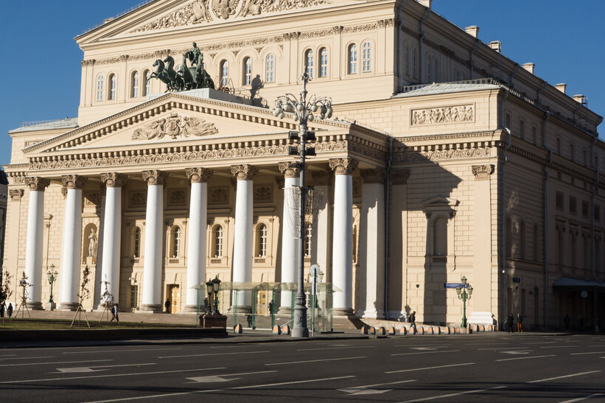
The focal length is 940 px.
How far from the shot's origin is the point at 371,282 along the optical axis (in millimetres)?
56996

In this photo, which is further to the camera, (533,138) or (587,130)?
(587,130)

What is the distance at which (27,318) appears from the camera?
187 feet

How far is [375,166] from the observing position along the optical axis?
5798 centimetres

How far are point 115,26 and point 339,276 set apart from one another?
30214 millimetres

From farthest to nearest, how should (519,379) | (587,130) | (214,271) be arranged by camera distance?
1. (587,130)
2. (214,271)
3. (519,379)

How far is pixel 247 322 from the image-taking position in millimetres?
52405

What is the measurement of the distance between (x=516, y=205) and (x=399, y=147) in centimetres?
810

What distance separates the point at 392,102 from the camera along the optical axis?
59399 mm

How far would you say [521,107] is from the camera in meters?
61.5

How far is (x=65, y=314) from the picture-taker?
199 feet

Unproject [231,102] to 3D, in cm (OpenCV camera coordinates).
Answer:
(-439, -613, 5804)

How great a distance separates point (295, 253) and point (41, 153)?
2163cm

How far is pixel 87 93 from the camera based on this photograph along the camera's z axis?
73.0 m

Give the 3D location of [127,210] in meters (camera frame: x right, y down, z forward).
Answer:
(-12.71, 0.64, 67.73)

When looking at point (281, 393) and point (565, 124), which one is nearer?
point (281, 393)

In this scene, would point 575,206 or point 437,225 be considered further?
point 575,206

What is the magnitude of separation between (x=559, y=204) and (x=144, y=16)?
111 feet

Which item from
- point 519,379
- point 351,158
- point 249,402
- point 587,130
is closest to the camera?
point 249,402

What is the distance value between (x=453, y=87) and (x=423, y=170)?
5.89 metres

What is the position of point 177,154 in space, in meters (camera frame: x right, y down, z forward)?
(-8.06, -3.03, 60.14)

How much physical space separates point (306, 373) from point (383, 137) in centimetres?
3910

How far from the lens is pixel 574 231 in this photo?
69154 millimetres
